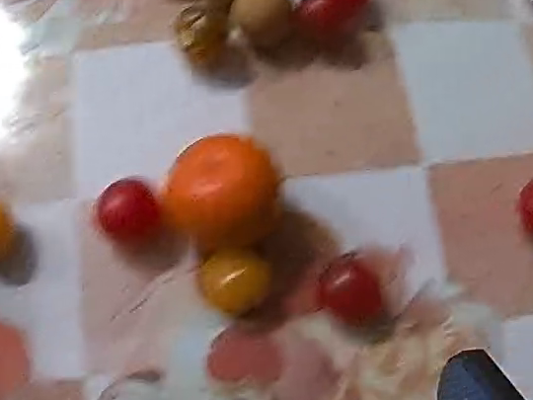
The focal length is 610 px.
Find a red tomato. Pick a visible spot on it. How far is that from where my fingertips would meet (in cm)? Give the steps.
Where the fingertips would meet: pixel (180, 333), depth ≈ 13.1 cm
Red tomato: pixel (128, 216), depth ≈ 19.8 cm
Forward = object depth - fingertip depth = 19.8 - 13.1 = 6.7 cm
Right of the fingertips ≈ -1.7 cm
Down from the fingertips ≈ -2.1 cm
Distance = sqrt(forward^2 + right^2 + down^2) = sqrt(6.7^2 + (-1.7)^2 + (-2.1)^2) = 7.2 cm
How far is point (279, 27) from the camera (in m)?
0.223
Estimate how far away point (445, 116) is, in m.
0.224
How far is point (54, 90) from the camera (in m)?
0.235
